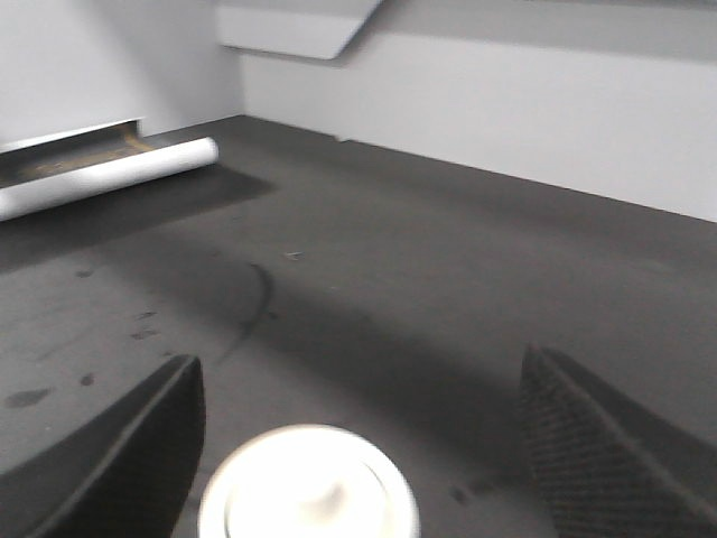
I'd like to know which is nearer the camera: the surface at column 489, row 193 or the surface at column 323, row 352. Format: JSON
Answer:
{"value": "surface at column 323, row 352"}
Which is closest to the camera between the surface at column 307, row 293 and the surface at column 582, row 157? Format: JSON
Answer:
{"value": "surface at column 307, row 293"}
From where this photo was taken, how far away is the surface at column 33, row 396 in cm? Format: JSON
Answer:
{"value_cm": 38}
